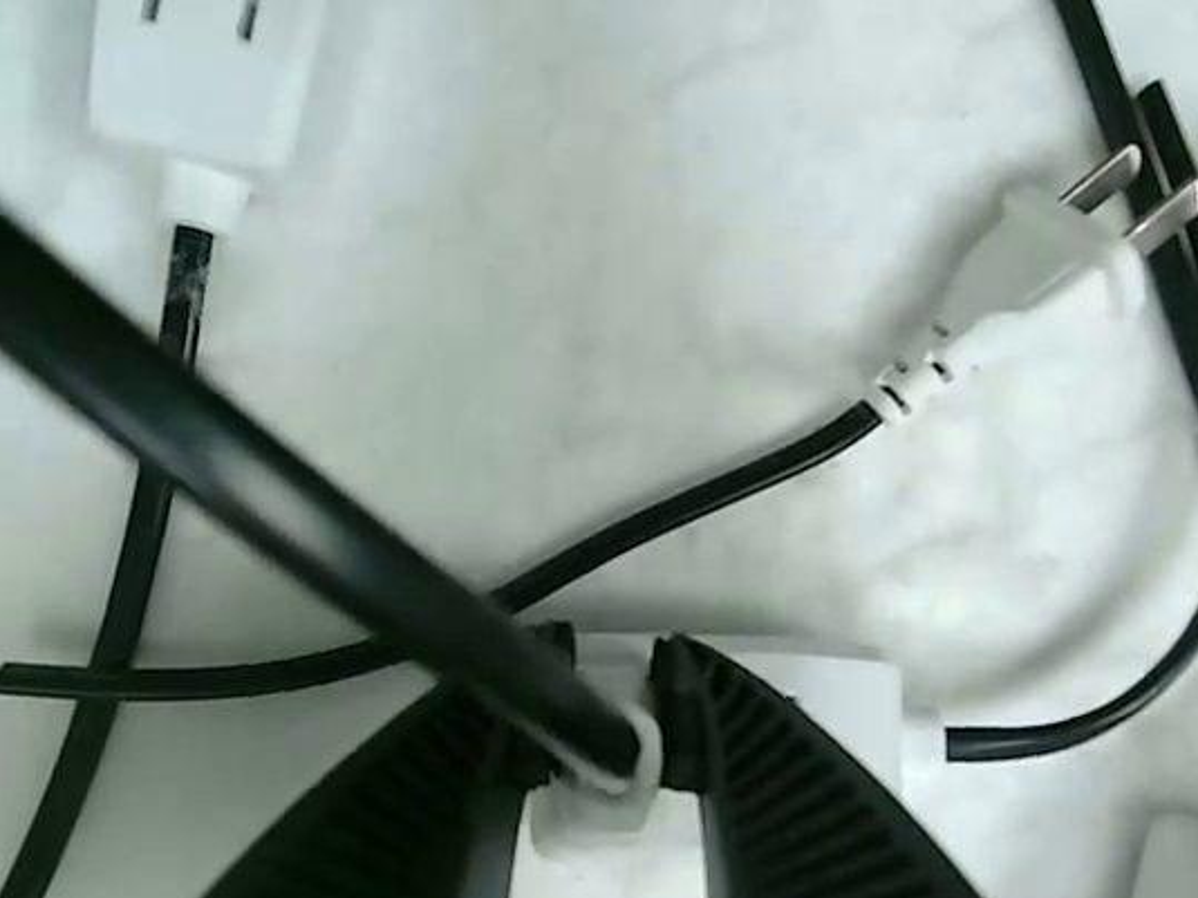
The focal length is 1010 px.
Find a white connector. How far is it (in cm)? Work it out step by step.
Location: (1049, 269)
Opposite edges: (1001, 205), (1058, 331)
Span in pixels = √((1058 - 1001)² + (331 - 205)²) = 138 px
Physical span ≈ 2.0 cm
Depth = focal length × physical span / span in pixels = 1010 × 2.0 / 138 = 14.6 cm
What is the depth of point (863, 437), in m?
0.146
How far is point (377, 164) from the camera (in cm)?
14.2
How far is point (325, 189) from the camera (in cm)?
14.1
